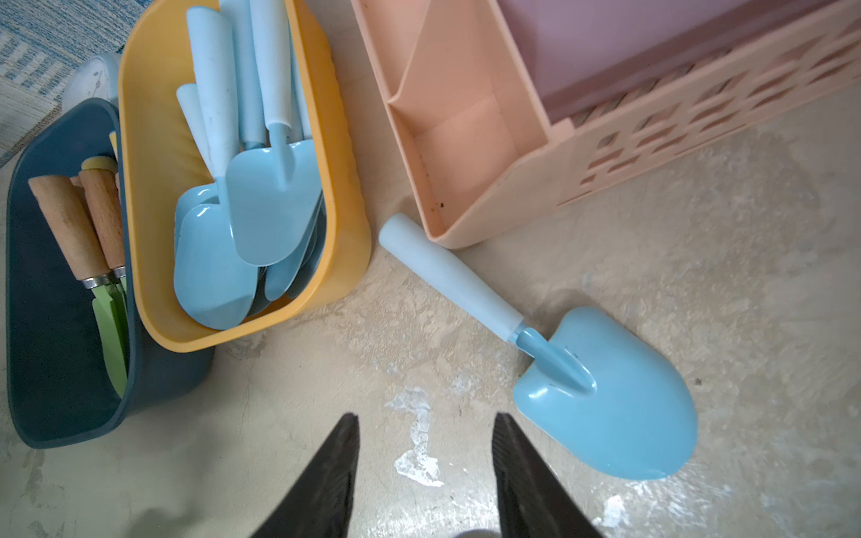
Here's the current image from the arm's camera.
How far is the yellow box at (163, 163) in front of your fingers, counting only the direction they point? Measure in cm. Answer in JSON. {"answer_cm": 18.9}
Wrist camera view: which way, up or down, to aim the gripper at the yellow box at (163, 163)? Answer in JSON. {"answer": "up"}
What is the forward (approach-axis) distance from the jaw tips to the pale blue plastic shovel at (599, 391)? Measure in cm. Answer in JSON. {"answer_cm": 5.2}
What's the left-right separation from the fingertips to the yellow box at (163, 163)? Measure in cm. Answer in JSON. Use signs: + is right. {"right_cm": -21.4}
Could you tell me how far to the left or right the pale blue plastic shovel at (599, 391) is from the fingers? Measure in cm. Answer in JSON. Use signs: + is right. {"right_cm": 9.0}
